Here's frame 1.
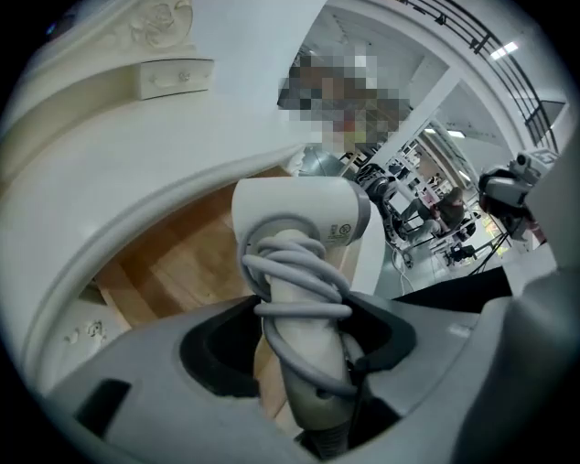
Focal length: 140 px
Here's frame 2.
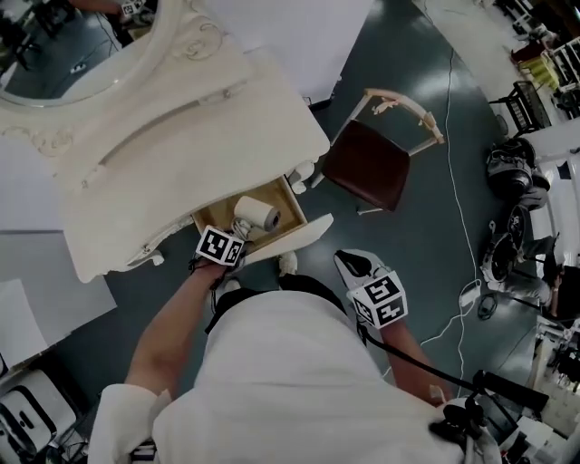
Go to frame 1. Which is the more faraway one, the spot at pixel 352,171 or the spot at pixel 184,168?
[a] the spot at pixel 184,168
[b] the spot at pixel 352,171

b

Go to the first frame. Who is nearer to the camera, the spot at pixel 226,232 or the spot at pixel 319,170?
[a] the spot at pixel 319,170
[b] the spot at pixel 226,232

b

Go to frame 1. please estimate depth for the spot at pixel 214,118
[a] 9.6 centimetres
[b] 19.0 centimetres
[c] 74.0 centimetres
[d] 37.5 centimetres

b

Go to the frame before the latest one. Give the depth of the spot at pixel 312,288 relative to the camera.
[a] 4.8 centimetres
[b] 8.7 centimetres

b

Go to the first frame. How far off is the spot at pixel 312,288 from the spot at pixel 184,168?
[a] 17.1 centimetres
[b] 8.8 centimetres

a

